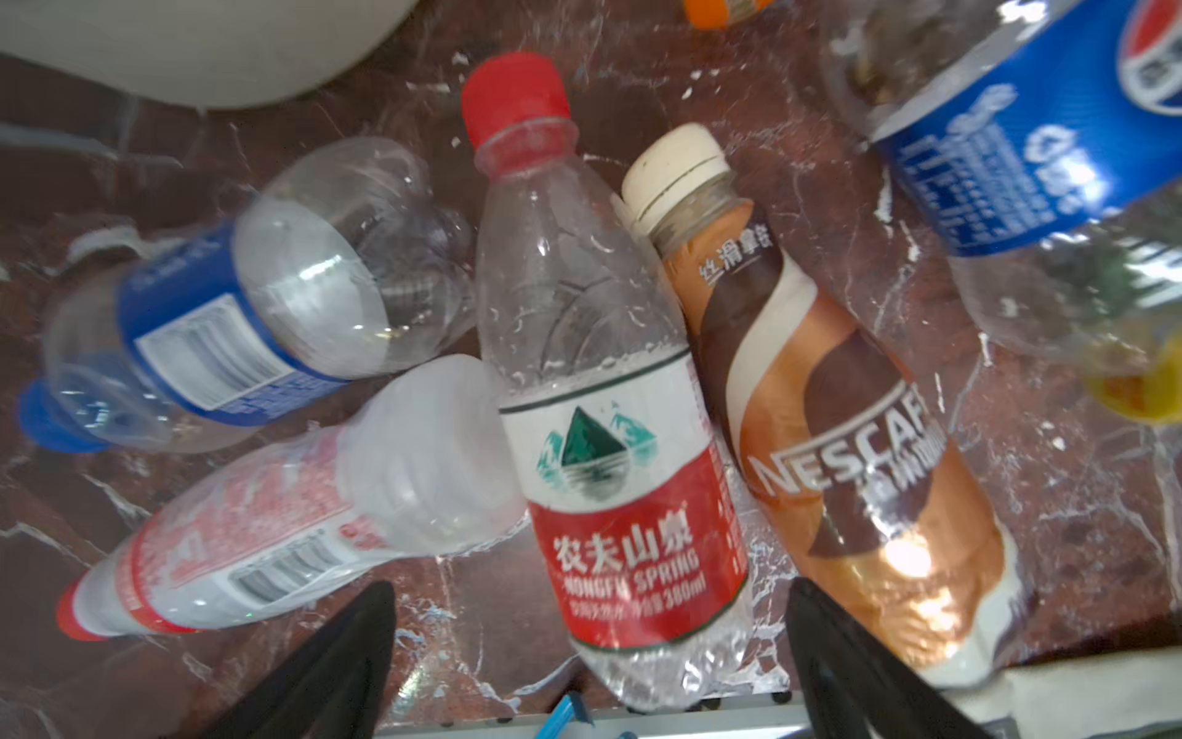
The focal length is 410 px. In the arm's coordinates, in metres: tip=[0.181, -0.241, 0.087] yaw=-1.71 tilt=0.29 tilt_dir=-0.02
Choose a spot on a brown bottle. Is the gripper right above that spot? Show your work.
Brown bottle: pixel (868, 494)
Where the gripper would land: (590, 564)
Offset right in the picture ≈ 0.074 m
Offset up in the picture ≈ 0.015 m
Picture right, in the arm's axes = (cos(yaw), sin(yaw)) = (cos(-1.71), sin(-1.71)) = (-0.139, -0.990)
Picture up, in the arm's axes = (-sin(yaw), cos(yaw)) = (0.990, -0.139)
Move = offset right × picture right + offset up × picture up = 0.074 × (-0.139, -0.990) + 0.015 × (0.990, -0.139) = (0.005, -0.075) m
Target = tip + move = (0.181, -0.241) + (0.005, -0.075) = (0.186, -0.316) m
Distance to move = √(0.005² + (-0.075)²) = 0.075 m
Lined up (within 0.02 m)? 0.075 ≥ 0.02, so no
